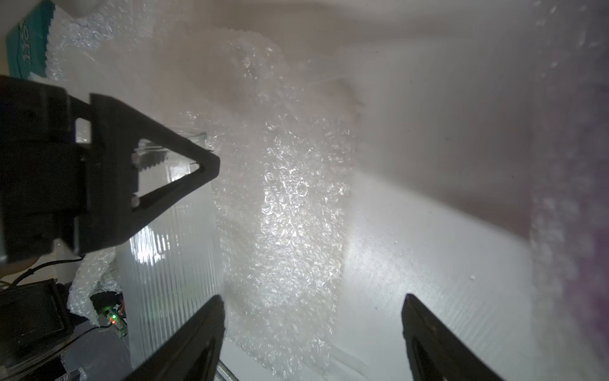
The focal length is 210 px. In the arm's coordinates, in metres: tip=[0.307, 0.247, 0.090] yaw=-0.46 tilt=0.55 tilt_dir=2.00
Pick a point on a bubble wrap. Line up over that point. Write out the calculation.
Bubble wrap: pixel (212, 80)
Where the gripper would land: (351, 245)
Error right in the picture ≈ -0.138 m
Error up in the picture ≈ 0.132 m
Picture right, in the arm's axes = (cos(yaw), sin(yaw)) = (cos(-0.46), sin(-0.46)) = (0.896, -0.444)
Picture up, in the arm's axes = (-sin(yaw), cos(yaw)) = (0.444, 0.896)
Move = error right × picture right + error up × picture up = -0.138 × (0.896, -0.444) + 0.132 × (0.444, 0.896) = (-0.065, 0.180) m
Goal = tip + move = (0.307, 0.247) + (-0.065, 0.180) = (0.242, 0.427) m
Distance to move = √((-0.065)² + 0.180²) = 0.191 m
Already lined up (within 0.02 m)? 0.191 ≥ 0.02, so no
